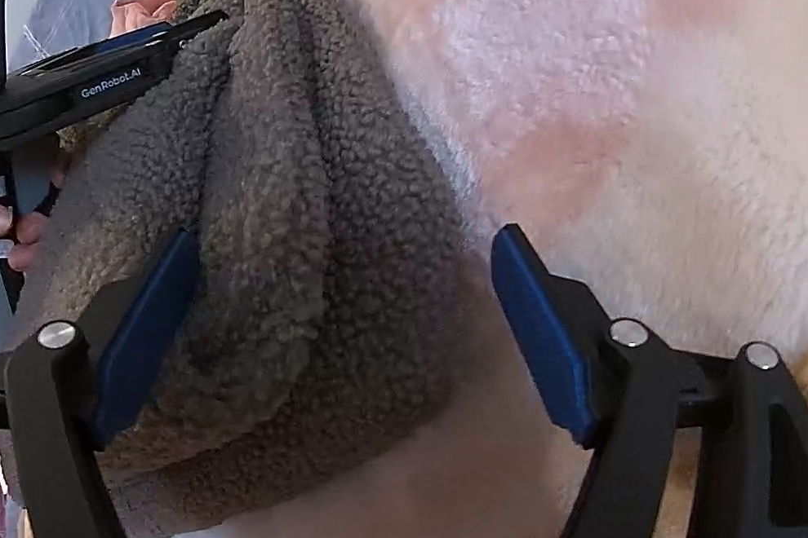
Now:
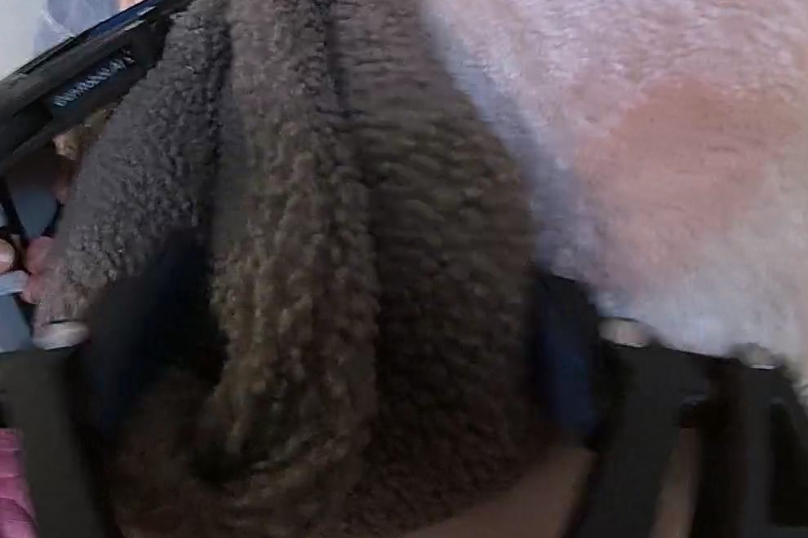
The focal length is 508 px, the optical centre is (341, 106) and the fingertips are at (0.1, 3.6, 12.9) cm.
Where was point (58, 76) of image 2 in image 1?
[87, 72]
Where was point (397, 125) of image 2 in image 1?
[367, 140]
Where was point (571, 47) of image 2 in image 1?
[486, 93]
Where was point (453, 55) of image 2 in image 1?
[403, 98]
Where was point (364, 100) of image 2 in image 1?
[343, 121]
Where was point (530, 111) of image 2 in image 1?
[453, 139]
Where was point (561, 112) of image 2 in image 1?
[474, 139]
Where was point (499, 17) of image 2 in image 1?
[438, 70]
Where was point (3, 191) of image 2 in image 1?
[8, 166]
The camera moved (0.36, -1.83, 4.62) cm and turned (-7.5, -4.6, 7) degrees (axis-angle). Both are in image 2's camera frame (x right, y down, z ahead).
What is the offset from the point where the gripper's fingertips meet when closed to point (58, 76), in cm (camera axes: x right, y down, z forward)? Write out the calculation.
Same point in image 1: (87, 72)
Lens distortion: too large to triangulate
Depth by eye ≈ 16.5 cm
Right of the camera ≈ -10.4 cm
Down from the camera ≈ -1.1 cm
From the fingertips = (right, down, depth) - fingertips = (-10.4, -1.1, 16.5) - (0.1, 3.6, 12.9) = (-10.5, -4.7, 3.6) cm
If I closed now, would that point be between the fingertips? no
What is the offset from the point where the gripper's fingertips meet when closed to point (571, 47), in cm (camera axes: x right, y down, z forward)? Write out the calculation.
Same point in image 1: (486, 93)
Lens distortion: too large to triangulate
Depth by eye ≈ 11.6 cm
Right of the camera ≈ 5.7 cm
Down from the camera ≈ -1.5 cm
From the fingertips = (right, down, depth) - fingertips = (5.7, -1.5, 11.6) - (0.1, 3.6, 12.9) = (5.6, -5.1, -1.3) cm
If I closed now, would that point be between the fingertips? no
